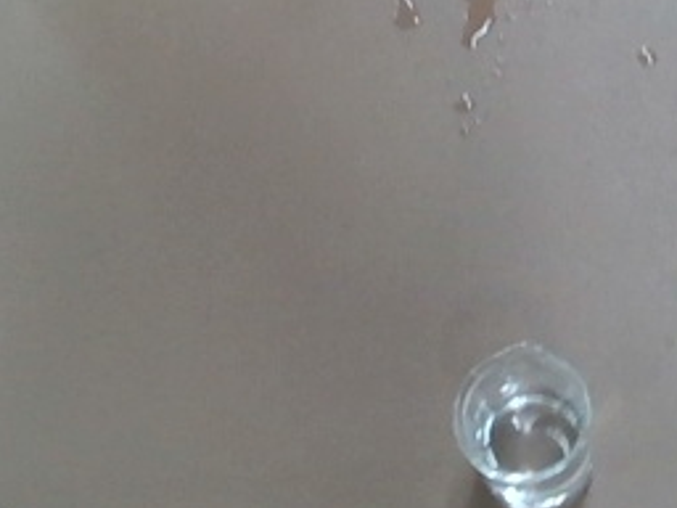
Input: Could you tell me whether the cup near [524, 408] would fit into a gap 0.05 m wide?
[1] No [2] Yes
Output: 1
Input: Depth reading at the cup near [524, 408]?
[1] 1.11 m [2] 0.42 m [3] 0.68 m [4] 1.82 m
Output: 2
